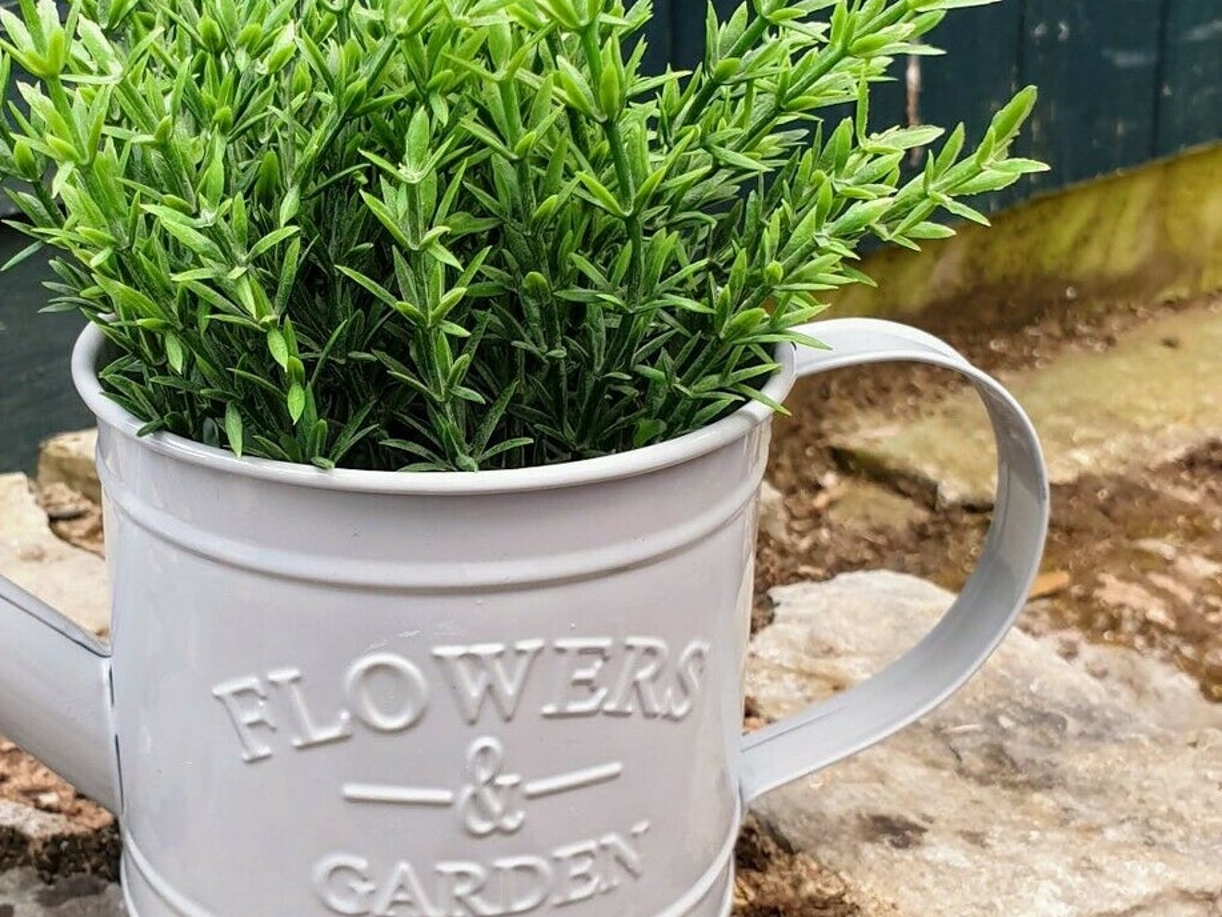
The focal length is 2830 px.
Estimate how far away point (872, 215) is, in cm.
48.9
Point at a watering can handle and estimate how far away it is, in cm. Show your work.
Location: (972, 603)
Opposite edges: (857, 753), (980, 372)
Apparent span = √((980 − 857)² + (753 − 372)²) = 400 px
Physical span ≈ 7.9 cm
Depth = focal length × physical span ÷ apparent span = 2830 × 7.9 ÷ 400 = 55.9 cm
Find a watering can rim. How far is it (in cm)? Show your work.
Location: (431, 480)
Opposite edges: (96, 416), (760, 421)
Apparent span = √((760 − 96)² + (421 − 416)²) = 664 px
Physical span ≈ 11.4 cm
Depth = focal length × physical span ÷ apparent span = 2830 × 11.4 ÷ 664 = 48.6 cm
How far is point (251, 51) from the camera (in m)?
0.483
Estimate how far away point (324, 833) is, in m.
0.507
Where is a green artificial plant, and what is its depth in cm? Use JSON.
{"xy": [433, 143], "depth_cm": 48.5}
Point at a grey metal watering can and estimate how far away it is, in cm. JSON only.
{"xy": [329, 676], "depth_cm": 49.5}
